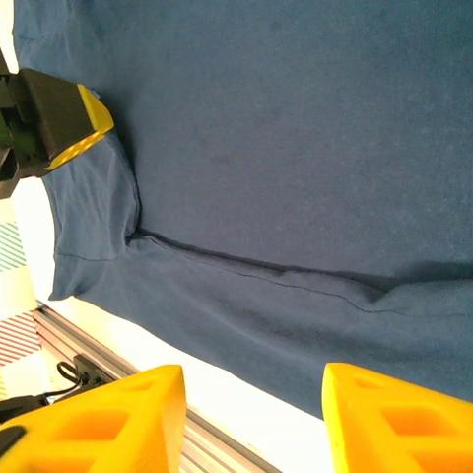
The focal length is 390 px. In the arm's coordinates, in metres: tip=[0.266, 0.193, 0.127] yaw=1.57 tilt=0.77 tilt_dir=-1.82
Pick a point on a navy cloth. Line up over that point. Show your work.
Navy cloth: at (326, 182)
Where the gripper would land: (430, 259)
Error right in the image ~ -0.056 m
Error up in the image ~ 0.030 m
Image right, in the arm's axes = (cos(yaw), sin(yaw)) = (cos(1.57), sin(1.57)) = (0.001, 1.000)
Image up, in the arm's axes = (-sin(yaw), cos(yaw)) = (-1.000, 0.001)
Move = error right * image right + error up * image up = -0.056 * (0.001, 1.000) + 0.030 * (-1.000, 0.001) = (-0.030, -0.056) m
New position = tip + move = (0.266, 0.193) + (-0.030, -0.056) = (0.236, 0.137) m
Distance to move = sqrt((-0.030)**2 + (-0.056)**2) = 0.064 m
Lined up before moving (within 0.02 m)? 0.064 >= 0.02, so no
